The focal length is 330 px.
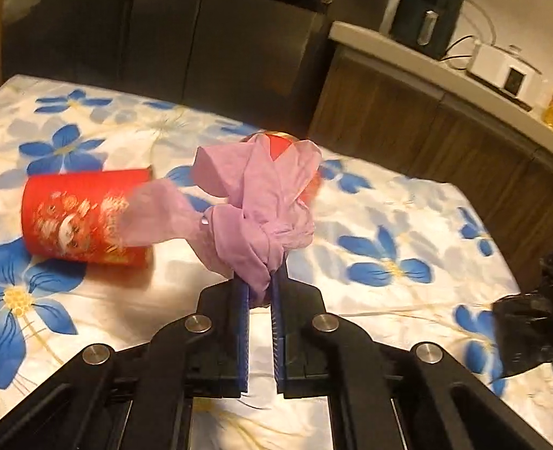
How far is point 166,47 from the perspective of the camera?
90.9cm

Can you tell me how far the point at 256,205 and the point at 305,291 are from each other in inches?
1.44

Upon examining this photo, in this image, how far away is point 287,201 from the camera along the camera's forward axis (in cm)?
12.4

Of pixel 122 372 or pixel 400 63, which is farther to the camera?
pixel 400 63

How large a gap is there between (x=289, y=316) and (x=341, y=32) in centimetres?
86.7

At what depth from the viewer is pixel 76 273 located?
0.19 m

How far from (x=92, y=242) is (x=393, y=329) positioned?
212mm

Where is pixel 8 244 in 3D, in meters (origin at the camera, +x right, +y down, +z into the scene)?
(-0.183, 0.021, 0.175)

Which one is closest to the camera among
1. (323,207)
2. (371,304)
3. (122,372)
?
(122,372)

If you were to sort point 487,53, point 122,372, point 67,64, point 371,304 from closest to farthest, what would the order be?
point 122,372 → point 371,304 → point 487,53 → point 67,64

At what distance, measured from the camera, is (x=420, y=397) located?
0.201 ft

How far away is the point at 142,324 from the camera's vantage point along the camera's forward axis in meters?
0.18

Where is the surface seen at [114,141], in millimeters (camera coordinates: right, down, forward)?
(-170, -83, 312)

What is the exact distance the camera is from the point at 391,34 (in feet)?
3.26

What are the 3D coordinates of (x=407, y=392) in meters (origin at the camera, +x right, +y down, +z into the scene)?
(0.031, 0.040, 0.067)

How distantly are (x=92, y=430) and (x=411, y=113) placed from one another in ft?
2.95

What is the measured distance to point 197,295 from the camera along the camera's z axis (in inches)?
8.40

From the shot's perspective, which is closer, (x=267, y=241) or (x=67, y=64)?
(x=267, y=241)

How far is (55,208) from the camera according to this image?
16.1cm

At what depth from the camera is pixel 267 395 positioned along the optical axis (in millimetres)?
174

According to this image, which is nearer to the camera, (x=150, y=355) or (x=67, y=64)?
(x=150, y=355)

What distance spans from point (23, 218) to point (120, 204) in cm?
6.4

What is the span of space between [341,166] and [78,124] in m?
0.34
